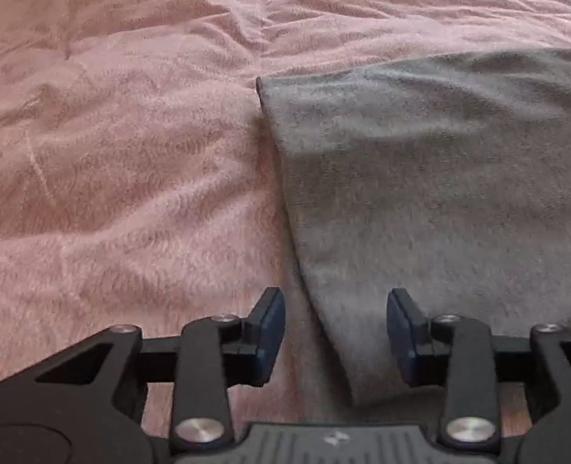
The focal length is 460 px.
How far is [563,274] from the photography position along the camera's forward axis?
18.8 centimetres

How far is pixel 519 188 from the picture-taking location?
22.3cm

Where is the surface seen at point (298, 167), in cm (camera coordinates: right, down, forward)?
(0.6, -3.2, 22.7)

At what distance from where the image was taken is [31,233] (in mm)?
231

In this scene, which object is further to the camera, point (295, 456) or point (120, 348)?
point (120, 348)

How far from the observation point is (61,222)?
23.3 cm

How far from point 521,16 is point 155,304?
0.479 m

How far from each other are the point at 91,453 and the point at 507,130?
26.8 cm

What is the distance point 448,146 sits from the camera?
0.240m

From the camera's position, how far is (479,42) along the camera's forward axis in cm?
35.9

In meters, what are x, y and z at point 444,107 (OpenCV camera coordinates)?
(0.096, -0.075, 0.261)

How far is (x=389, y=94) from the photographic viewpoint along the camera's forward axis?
26.9 cm

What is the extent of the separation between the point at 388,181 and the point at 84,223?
0.162 meters

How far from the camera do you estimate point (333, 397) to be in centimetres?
16.3

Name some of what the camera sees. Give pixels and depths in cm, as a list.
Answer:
- bed [71,139]: 26.2 cm
- grey garment [523,178]: 22.8 cm

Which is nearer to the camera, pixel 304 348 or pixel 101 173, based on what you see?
pixel 304 348

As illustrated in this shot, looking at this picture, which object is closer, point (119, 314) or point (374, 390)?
point (374, 390)

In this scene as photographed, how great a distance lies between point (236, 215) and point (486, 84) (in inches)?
7.39
